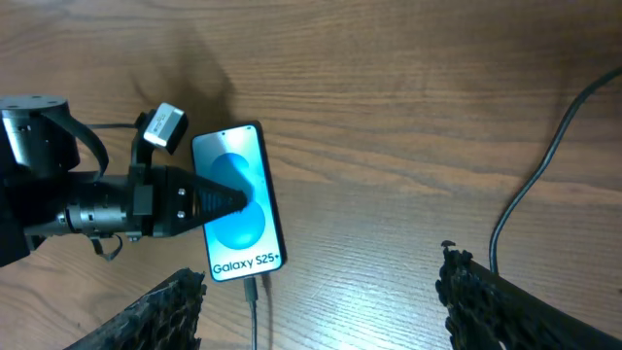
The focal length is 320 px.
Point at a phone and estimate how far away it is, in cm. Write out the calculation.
Location: (245, 243)
Edges: (222, 131), (250, 274)
Apparent span = √((250 - 222)² + (274 - 131)²) = 146 px
Actual span ≈ 15.9 cm
Depth = focal length · actual span / apparent span = 320 · 15.9 / 146 = 34.8 cm
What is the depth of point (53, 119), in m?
0.26
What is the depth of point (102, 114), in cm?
47.2
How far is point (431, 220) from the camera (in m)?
0.27
